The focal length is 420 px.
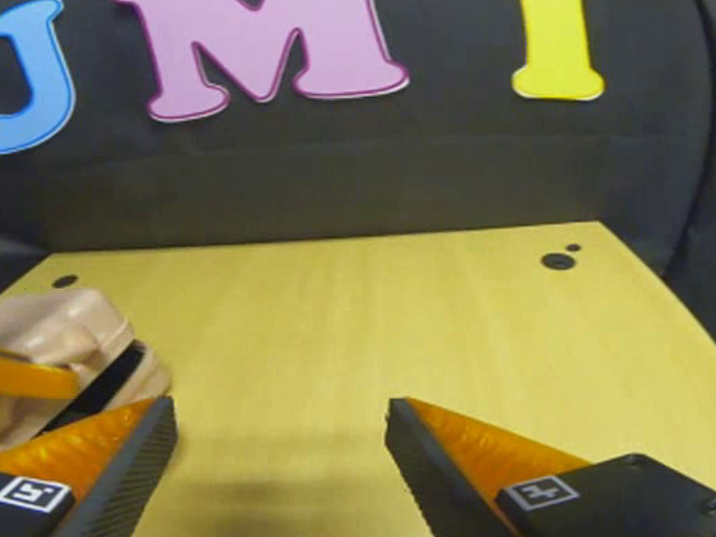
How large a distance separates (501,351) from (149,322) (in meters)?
0.505

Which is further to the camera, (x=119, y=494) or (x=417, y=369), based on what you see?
(x=417, y=369)

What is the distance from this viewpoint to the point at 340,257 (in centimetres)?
71.8

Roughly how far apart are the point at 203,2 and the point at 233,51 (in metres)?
0.105

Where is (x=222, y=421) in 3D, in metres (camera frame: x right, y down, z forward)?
(-0.141, 0.193, 0.414)

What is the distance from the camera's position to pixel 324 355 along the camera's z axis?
51.5 centimetres

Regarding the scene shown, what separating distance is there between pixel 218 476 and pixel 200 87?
587 millimetres

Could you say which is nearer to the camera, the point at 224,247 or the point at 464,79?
the point at 464,79

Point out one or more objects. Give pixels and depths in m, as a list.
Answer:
- table (323,329): 0.558 m

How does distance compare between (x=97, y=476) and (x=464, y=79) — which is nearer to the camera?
(x=97, y=476)

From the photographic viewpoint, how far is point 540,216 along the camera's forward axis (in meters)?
0.756

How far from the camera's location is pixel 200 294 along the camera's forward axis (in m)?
0.634

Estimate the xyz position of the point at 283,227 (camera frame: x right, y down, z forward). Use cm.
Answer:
(-13.1, -8.4, 73.7)

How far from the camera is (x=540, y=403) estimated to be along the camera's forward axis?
1.361 feet

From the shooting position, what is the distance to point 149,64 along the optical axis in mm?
497

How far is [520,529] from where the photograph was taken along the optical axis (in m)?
0.066

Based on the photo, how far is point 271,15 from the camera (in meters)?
0.475

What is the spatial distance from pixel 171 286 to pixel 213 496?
1.448ft
